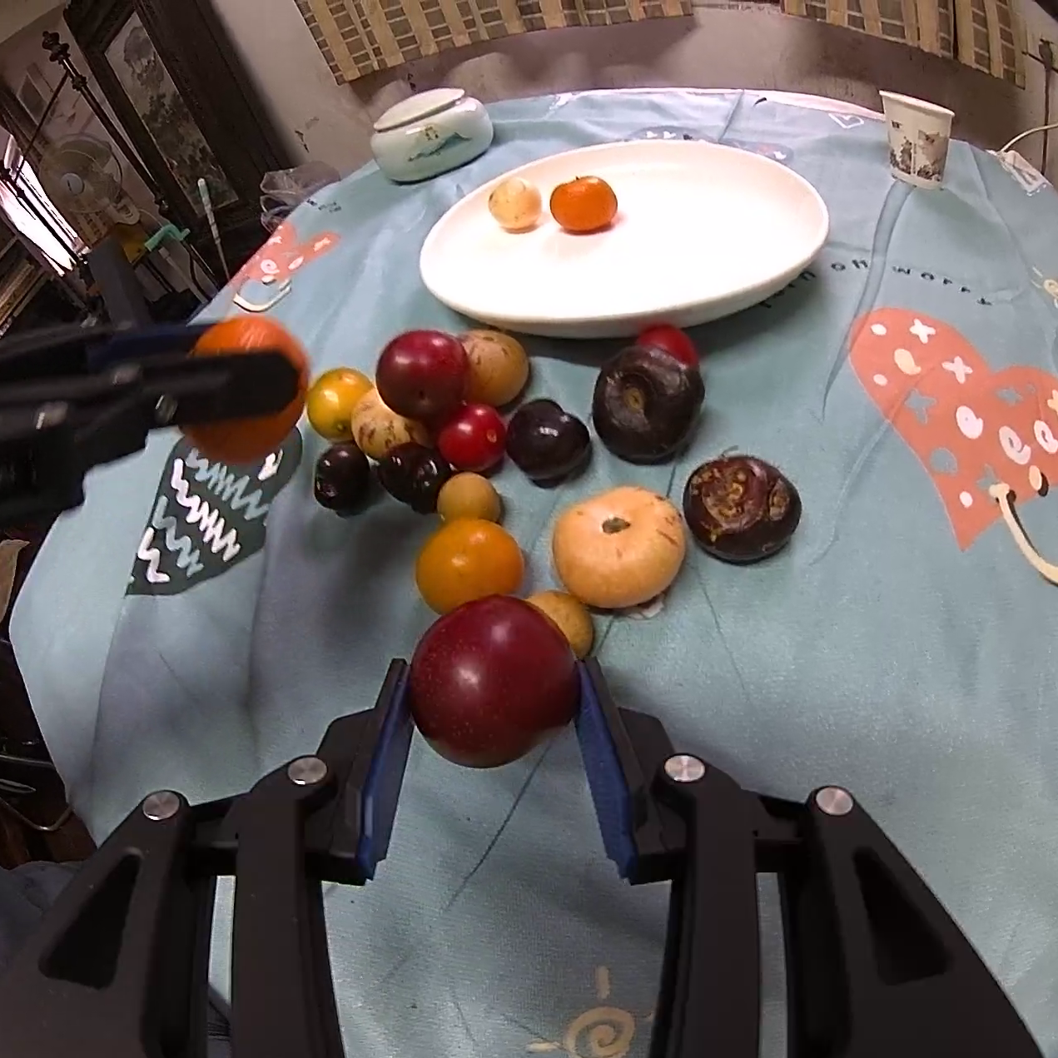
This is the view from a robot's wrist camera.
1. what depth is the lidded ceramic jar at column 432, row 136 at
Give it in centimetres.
39.3
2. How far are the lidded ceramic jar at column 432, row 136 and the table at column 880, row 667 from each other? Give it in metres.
0.559
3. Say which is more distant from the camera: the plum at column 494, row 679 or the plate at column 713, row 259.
plate
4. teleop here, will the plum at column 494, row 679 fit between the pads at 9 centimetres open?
yes
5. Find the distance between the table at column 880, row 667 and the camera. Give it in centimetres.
13.6
